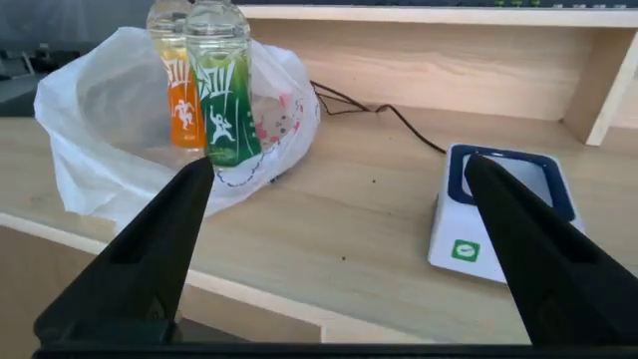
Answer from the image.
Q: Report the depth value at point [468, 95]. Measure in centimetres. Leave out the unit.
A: 61.4
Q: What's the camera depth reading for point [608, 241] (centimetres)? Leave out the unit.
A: 31.9
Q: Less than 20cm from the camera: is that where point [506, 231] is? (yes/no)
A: Yes.
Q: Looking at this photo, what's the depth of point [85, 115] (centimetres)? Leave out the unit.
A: 36.2
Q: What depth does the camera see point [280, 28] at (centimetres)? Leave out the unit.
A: 65.0
